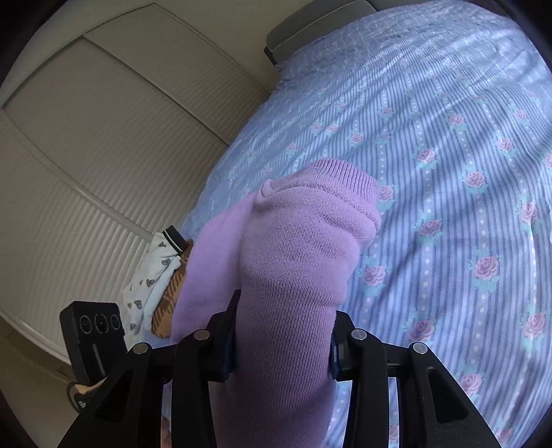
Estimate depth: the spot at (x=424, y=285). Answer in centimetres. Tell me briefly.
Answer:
The spot at (x=424, y=285) is at a depth of 13.2 centimetres.
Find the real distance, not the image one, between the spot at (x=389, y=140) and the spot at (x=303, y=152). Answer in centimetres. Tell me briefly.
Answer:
The distance of the spot at (x=389, y=140) from the spot at (x=303, y=152) is about 16.0 centimetres.
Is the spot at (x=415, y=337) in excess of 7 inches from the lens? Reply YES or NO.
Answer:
NO
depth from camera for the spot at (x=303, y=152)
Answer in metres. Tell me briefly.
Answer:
From the viewpoint of this photo, the spot at (x=303, y=152) is 0.343 metres away.
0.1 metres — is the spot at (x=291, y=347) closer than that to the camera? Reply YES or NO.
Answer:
YES
